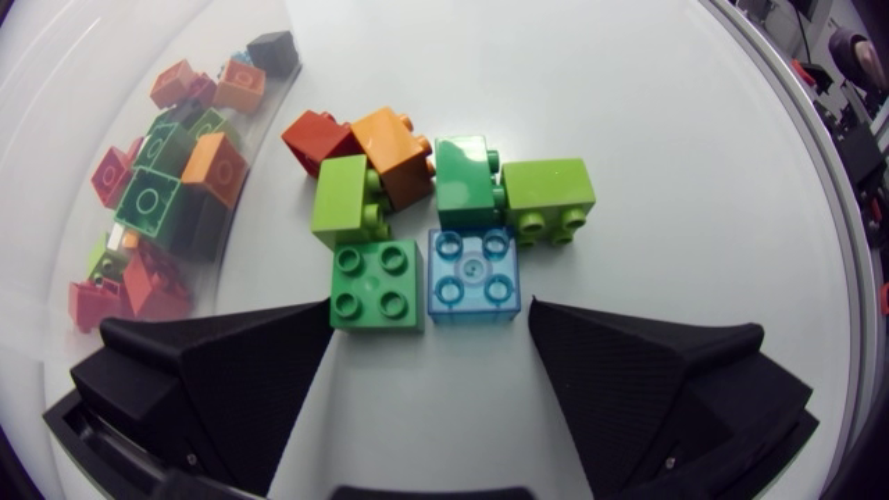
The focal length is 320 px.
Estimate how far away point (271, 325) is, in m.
0.065
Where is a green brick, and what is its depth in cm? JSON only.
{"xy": [378, 268], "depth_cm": 10.9}
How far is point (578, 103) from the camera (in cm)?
15.7
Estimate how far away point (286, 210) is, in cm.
14.8
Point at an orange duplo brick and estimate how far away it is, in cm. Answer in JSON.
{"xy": [217, 165], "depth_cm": 13.0}
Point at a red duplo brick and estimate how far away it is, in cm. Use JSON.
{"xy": [320, 139], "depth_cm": 12.4}
